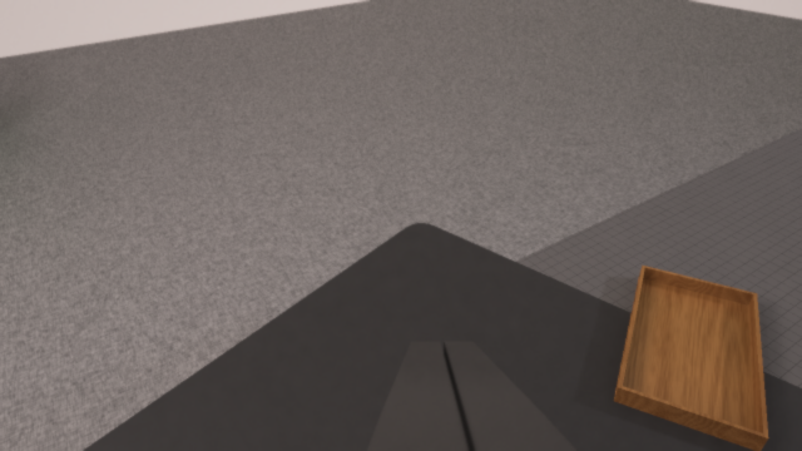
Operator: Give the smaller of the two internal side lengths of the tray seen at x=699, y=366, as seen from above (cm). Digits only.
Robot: 7
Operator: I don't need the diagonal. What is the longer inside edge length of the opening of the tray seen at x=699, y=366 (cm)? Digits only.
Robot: 12
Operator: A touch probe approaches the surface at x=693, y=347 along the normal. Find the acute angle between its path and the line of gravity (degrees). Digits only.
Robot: 0
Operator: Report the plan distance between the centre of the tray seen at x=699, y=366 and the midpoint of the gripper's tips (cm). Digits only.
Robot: 23
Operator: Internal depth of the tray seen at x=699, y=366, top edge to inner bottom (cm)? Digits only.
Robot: 1
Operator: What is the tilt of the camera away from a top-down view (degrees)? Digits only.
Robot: 56
